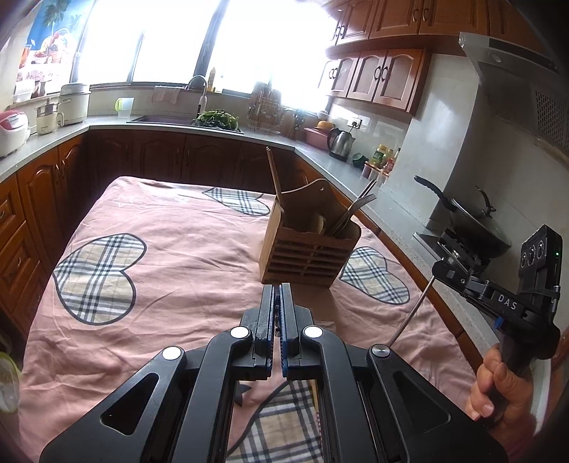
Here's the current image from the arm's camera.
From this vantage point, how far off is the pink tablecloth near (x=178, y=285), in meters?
The pink tablecloth near (x=178, y=285) sits about 0.315m away.
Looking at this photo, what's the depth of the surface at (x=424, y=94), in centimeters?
It's about 74.5cm away.
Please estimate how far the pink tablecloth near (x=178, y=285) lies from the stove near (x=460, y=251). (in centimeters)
That's roughly 89.3cm.
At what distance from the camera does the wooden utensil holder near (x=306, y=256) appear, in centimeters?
The depth is 36.2cm.
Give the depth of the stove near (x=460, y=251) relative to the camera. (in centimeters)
Maybe 59.8cm.
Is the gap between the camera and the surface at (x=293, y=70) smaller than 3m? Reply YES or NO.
YES
